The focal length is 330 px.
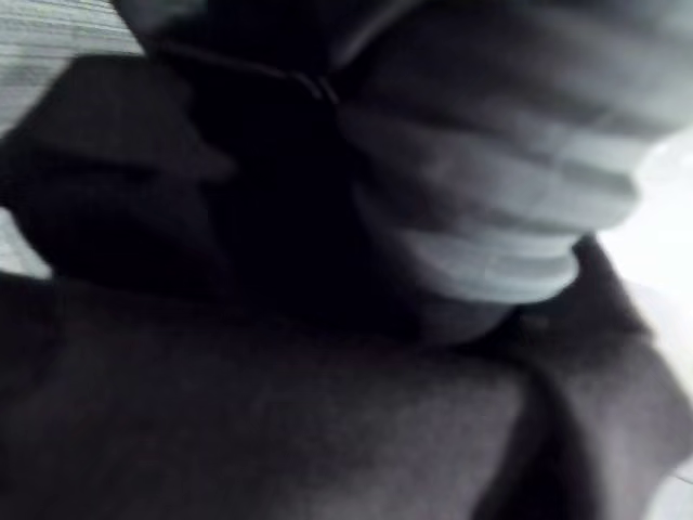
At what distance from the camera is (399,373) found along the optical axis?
0.061m

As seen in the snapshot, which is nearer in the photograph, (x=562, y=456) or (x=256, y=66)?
(x=562, y=456)

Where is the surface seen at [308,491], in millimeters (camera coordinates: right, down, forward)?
(-7, 34, 49)

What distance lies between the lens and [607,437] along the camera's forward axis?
0.061 m

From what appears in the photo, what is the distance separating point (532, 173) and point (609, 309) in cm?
4.4

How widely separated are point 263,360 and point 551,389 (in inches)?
2.19

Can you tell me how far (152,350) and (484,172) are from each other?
0.235ft

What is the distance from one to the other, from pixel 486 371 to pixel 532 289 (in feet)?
0.071

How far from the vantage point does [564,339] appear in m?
0.073

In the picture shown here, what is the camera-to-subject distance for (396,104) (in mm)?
63

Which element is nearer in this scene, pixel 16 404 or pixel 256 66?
pixel 16 404

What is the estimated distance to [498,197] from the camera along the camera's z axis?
0.062m

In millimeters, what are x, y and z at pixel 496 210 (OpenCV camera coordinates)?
(27, -11, 63)

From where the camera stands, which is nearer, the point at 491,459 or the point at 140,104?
the point at 491,459

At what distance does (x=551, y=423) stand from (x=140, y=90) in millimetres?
132

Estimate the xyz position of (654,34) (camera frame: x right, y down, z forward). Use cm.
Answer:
(4.6, -3.6, 4.9)

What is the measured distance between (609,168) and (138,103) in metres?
0.118

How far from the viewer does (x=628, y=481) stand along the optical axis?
6.0cm

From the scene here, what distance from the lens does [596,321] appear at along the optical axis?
0.253 feet

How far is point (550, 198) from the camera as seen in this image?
0.202 feet

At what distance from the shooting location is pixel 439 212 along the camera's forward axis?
0.066m
